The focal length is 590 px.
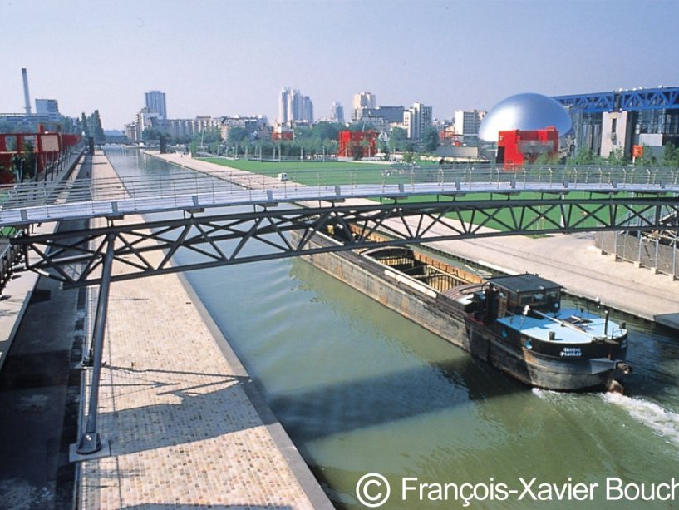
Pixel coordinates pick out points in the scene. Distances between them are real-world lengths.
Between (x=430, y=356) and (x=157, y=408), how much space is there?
900 centimetres

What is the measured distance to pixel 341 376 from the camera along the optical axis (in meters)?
17.5

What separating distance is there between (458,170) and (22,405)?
14060 millimetres

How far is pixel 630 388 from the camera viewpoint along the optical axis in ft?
53.4

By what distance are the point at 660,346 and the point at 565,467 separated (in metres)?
8.31

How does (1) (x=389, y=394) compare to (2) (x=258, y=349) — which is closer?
(1) (x=389, y=394)

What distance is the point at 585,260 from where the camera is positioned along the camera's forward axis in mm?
28860

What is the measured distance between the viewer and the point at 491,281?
61.2 feet

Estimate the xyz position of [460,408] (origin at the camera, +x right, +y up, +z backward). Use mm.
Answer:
(3207, -4089, -15776)

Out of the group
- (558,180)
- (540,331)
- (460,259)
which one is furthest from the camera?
(460,259)

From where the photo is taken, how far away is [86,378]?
48.9ft

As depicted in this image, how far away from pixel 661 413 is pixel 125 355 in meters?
14.3

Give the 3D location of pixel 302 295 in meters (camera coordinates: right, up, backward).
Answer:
(-1.61, -1.75, -25.58)

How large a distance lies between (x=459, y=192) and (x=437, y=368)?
542 centimetres

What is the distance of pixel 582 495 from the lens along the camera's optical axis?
12150 millimetres

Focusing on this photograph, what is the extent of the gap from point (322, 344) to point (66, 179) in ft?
132

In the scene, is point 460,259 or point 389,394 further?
point 460,259

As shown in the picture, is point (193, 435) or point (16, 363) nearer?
point (193, 435)

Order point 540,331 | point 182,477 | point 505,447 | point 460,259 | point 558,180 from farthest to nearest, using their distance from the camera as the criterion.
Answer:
point 460,259 → point 558,180 → point 540,331 → point 505,447 → point 182,477

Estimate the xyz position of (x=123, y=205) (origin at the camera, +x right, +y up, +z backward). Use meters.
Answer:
(-4.99, 1.15, -13.77)

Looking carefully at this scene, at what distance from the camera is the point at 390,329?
21546mm

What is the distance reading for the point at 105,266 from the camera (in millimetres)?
13063

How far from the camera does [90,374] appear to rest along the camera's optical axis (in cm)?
1514
